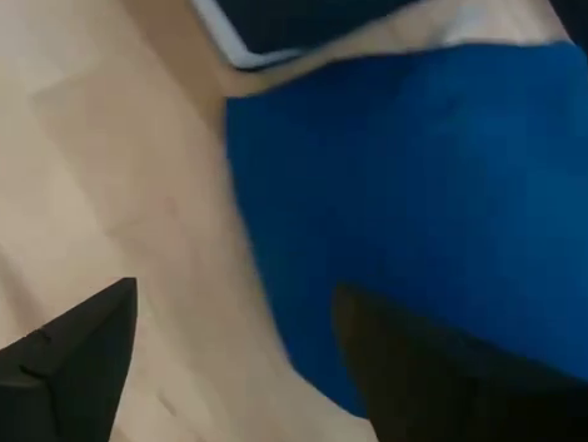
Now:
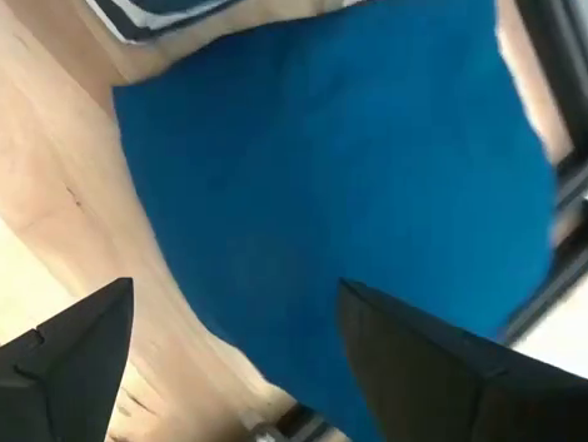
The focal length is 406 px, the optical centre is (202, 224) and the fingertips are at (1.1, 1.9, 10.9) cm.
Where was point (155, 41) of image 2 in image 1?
[260, 72]
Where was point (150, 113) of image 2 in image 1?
[258, 123]
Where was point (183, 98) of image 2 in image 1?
[294, 111]
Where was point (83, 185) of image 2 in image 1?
[180, 194]
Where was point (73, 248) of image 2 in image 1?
[160, 254]
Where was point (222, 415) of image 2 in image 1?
out of view
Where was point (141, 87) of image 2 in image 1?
[254, 99]
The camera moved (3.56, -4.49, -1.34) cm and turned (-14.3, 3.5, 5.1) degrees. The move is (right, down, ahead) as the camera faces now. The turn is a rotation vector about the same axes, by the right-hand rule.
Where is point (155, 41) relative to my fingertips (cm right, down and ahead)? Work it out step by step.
Same point in image 1: (260, 72)
Lens distortion: small
Without the rotation = (260, 72) rotated by (14.3, -3.5, -5.1) degrees = (221, -61)
Parallax in y = -61 − 41 = -102 px
Pixels from centre = -61 − 224 = -285 px
Depth = (focal length × move down − pixels from centre × move ahead) ÷ parallax = (406 × (-4.49) − (-285) × (-1.34)) ÷ (-102) = (-1822.94 − 381.9) ÷ (-102) = -2204.84 ÷ (-102) = 21.6 cm
Right of the camera = (x − centre x) × depth ÷ focal length = (155 − 202) × 21.6 ÷ 406 = -2.5 cm
Down from the camera = (y − centre y) × depth ÷ focal length = (41 − 224) × 21.6 ÷ 406 = -9.7 cm
Offset = (right, down, depth) − fingertips = (-2.5, -9.7, 21.6) − (1.1, 1.9, 10.9) = (-3.6, -11.6, 10.7) cm
Between the fingers? no
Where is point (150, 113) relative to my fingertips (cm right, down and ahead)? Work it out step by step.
Same point in image 1: (258, 123)
Lens distortion: small
Without the rotation = (258, 123) rotated by (14.3, -3.5, -5.1) degrees = (222, 3)
Parallax in y = 3 − 113 = -110 px
Pixels from centre = 3 − 224 = -221 px
Depth = (focal length × move down − pixels from centre × move ahead) ÷ parallax = (406 × (-4.49) − (-221) × (-1.34)) ÷ (-110) = (-1822.94 − 296.14) ÷ (-110) = -2119.08 ÷ (-110) = 19.3 cm
Right of the camera = (x − centre x) × depth ÷ focal length = (150 − 202) × 19.3 ÷ 406 = -2.5 cm
Down from the camera = (y − centre y) × depth ÷ focal length = (113 − 224) × 19.3 ÷ 406 = -5.3 cm
Offset = (right, down, depth) − fingertips = (-2.5, -5.3, 19.3) − (1.1, 1.9, 10.9) = (-3.6, -7.2, 8.4) cm
Between the fingers? no
